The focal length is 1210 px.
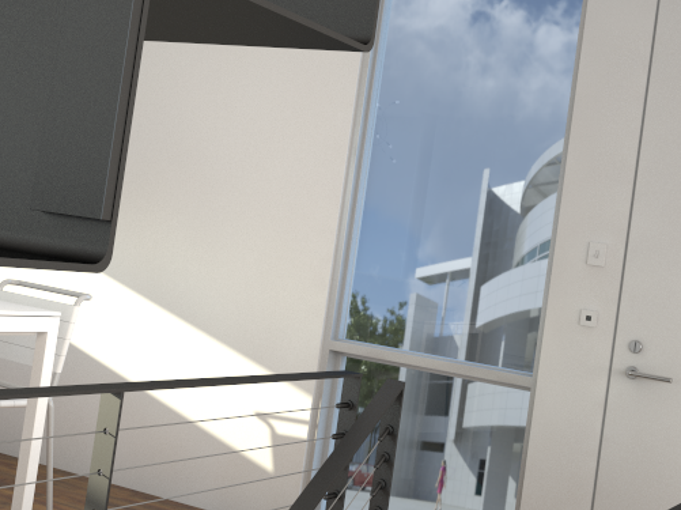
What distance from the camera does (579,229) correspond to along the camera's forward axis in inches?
150

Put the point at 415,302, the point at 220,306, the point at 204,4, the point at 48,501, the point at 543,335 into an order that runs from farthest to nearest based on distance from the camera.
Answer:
the point at 220,306
the point at 415,302
the point at 543,335
the point at 48,501
the point at 204,4

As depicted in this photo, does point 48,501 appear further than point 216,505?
No

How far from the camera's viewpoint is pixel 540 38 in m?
3.97

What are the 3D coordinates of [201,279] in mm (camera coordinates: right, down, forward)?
(-514, 89, 4493)

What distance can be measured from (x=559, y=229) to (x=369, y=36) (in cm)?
307

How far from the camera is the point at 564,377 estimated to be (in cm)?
380

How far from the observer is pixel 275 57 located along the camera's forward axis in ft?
14.4

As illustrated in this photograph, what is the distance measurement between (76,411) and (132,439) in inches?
11.5

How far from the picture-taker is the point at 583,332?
3.78m

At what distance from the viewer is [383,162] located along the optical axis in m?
4.23

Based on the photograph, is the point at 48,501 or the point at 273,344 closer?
the point at 48,501

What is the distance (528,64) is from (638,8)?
42 centimetres

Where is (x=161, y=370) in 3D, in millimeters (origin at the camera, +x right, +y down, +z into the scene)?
(-673, 432, 4559)

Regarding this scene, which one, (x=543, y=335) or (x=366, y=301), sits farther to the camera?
(x=366, y=301)

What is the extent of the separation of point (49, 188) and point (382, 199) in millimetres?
3606

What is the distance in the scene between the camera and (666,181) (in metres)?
3.67

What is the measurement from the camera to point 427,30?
13.7 feet

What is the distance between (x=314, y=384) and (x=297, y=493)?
383mm

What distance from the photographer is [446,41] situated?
4141 millimetres

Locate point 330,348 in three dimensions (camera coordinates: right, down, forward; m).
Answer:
(-0.03, 0.33, 4.23)

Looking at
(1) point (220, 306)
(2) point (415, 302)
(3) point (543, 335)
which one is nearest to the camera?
(3) point (543, 335)

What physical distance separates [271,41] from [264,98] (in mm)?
3593
